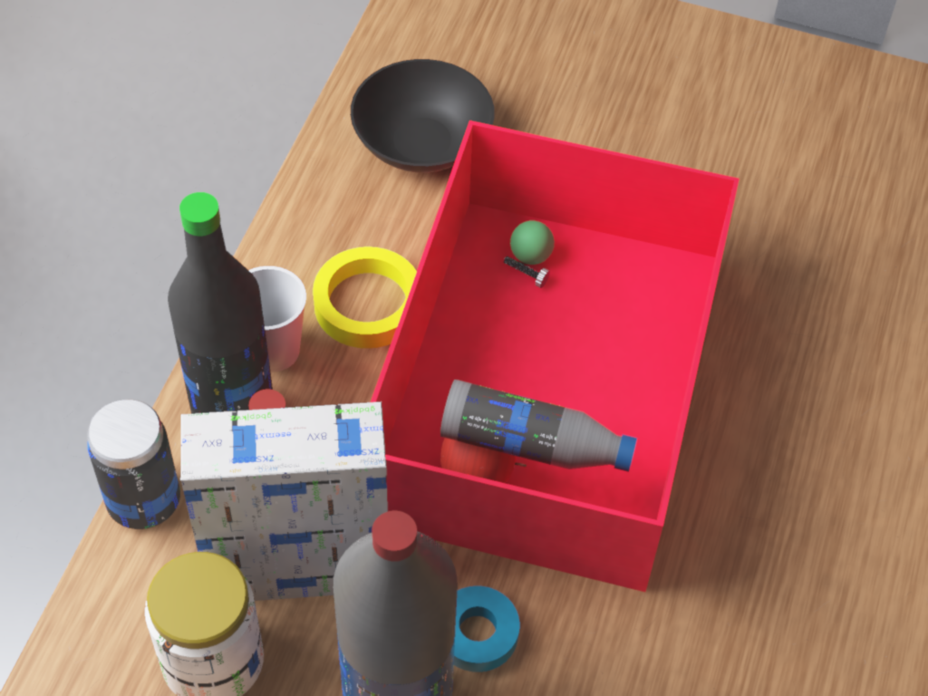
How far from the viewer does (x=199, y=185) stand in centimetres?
278.5

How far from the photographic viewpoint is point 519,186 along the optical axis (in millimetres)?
1614

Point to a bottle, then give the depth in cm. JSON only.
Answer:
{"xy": [217, 316], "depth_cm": 132.8}

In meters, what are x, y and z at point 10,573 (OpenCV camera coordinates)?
(-0.654, 0.325, 2.366)

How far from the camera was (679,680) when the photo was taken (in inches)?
54.08

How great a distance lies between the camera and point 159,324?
2620 mm

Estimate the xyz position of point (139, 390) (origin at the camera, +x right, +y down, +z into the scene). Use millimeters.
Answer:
(-505, 65, 2549)

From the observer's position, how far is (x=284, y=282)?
1509 millimetres

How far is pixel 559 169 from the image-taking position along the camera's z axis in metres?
1.579

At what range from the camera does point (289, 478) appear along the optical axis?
1240 millimetres

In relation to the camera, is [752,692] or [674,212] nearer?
[752,692]

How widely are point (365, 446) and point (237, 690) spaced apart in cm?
24.9

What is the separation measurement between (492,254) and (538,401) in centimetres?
27.3

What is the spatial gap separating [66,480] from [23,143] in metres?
0.685

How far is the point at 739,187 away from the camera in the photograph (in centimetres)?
168.1

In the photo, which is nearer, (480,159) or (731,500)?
(731,500)

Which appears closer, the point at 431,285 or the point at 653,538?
the point at 653,538

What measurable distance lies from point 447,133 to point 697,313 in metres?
0.331

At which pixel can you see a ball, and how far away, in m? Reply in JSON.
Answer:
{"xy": [532, 242], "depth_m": 1.581}
